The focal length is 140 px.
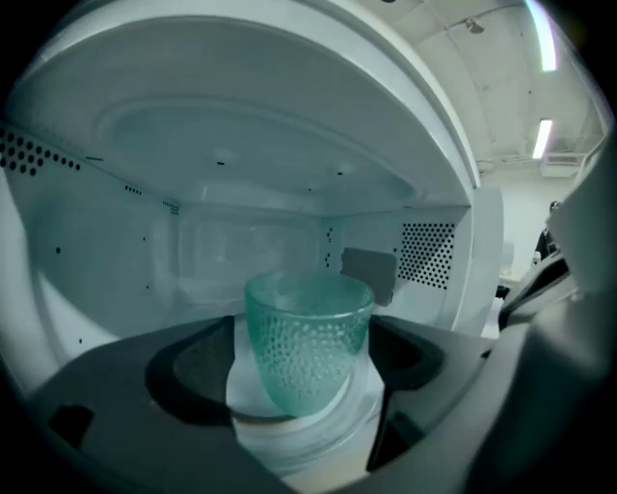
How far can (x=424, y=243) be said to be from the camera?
0.417 ft

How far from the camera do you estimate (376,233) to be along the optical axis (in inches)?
7.34

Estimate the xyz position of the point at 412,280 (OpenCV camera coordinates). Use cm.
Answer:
(11.3, 3.7, 13.7)

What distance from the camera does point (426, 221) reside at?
124 millimetres

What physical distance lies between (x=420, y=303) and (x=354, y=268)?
110 mm

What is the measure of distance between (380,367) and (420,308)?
90 mm

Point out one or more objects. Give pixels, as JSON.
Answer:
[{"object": "green dimpled glass cup", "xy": [309, 333]}, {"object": "pale round turntable", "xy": [288, 438]}]

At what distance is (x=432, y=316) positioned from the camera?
111 millimetres

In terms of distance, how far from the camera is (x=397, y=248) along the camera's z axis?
15.6 centimetres

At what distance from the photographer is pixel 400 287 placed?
0.149m

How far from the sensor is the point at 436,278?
11.3 cm

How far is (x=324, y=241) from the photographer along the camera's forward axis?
0.300 m

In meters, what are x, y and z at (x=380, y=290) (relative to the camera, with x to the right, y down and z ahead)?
(0.093, 0.058, 0.174)
